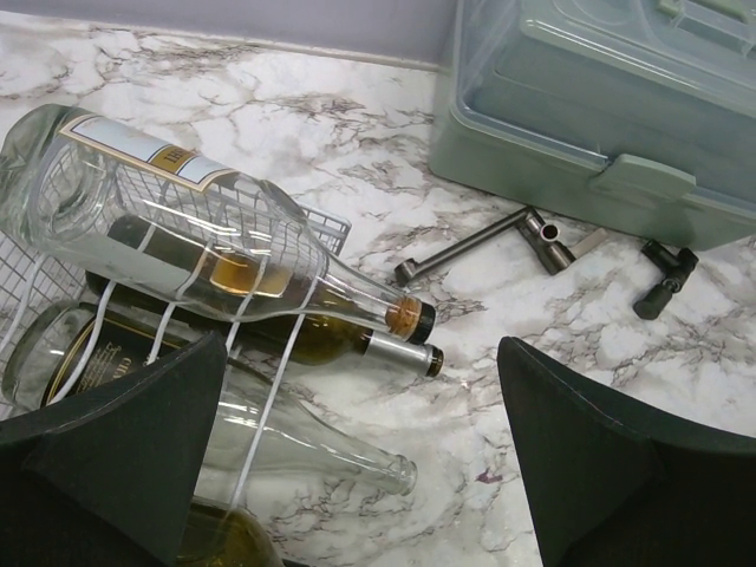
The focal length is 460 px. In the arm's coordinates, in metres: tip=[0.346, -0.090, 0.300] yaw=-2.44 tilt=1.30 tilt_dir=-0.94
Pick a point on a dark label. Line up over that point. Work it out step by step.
Dark label: pixel (124, 343)
Going straight down, the gripper lands at: (293, 430)
Offset right in the image ≈ -0.117 m
Offset up in the image ≈ 0.047 m
Image right, in the arm's axes = (cos(yaw), sin(yaw)) = (cos(-2.44), sin(-2.44)) = (-0.764, -0.645)
Image up, in the arm's axes = (-sin(yaw), cos(yaw)) = (0.645, -0.764)
Move = offset right × image right + offset up × image up = -0.117 × (-0.764, -0.645) + 0.047 × (0.645, -0.764) = (0.120, 0.040) m
New position = tip + move = (0.346, -0.090) + (0.120, 0.040) = (0.466, -0.050) m
Distance to move = √(0.120² + 0.040²) = 0.126 m
Lined up already (within 0.02 m)? 0.126 ≥ 0.02, so no
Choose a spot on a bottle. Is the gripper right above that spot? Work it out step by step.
Bottle: pixel (79, 171)
Going straight down, the gripper lands at: (293, 430)
Offset right in the image ≈ -0.134 m
Offset up in the image ≈ 0.112 m
Image right, in the arm's axes = (cos(yaw), sin(yaw)) = (cos(-2.44), sin(-2.44)) = (-0.764, -0.645)
Image up, in the arm's axes = (-sin(yaw), cos(yaw)) = (0.645, -0.764)
Move = offset right × image right + offset up × image up = -0.134 × (-0.764, -0.645) + 0.112 × (0.645, -0.764) = (0.175, 0.001) m
New position = tip + move = (0.346, -0.090) + (0.175, 0.001) = (0.521, -0.089) m
Distance to move = √(0.175² + 0.001²) = 0.175 m
Lined up (within 0.02 m)? 0.175 ≥ 0.02, so no
